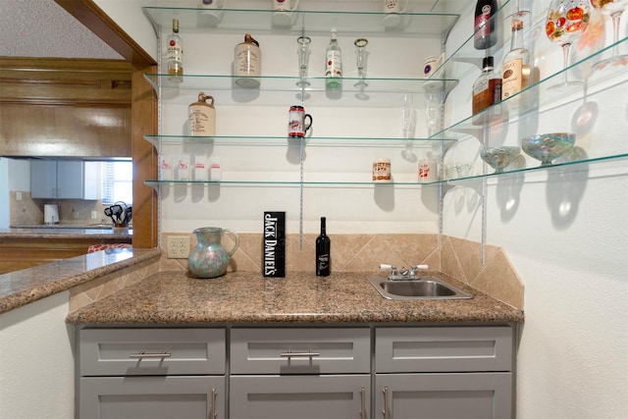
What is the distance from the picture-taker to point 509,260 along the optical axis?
1082 millimetres

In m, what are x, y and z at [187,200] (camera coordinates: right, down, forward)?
(-0.73, -0.05, 1.59)

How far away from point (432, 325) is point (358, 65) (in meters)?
1.39

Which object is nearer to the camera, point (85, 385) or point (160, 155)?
point (85, 385)

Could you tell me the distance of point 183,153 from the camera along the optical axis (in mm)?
1574

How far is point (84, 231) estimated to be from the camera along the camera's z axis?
9.01 feet

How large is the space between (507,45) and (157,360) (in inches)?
70.3

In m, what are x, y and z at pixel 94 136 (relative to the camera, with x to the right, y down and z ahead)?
(-2.06, -0.68, 2.59)

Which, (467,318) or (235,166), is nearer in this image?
(467,318)

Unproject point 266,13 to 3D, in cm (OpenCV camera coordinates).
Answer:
(-27, -112, 157)

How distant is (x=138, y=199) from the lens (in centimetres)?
152

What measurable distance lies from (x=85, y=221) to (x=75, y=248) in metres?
1.97

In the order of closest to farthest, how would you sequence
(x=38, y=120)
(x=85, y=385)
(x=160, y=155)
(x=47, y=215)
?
(x=85, y=385), (x=160, y=155), (x=38, y=120), (x=47, y=215)

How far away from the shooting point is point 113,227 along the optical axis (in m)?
3.21

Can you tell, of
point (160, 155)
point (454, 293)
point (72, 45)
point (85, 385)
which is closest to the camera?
point (85, 385)

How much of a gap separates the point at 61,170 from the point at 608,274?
17.6ft

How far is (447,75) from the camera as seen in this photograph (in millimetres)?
1537

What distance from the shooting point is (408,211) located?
5.39ft

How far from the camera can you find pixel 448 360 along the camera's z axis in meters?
1.01

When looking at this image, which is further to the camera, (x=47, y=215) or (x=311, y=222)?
(x=47, y=215)

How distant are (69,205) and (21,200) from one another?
0.49 metres

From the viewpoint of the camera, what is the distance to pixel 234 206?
5.26 feet

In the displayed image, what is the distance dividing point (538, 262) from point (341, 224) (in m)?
0.91
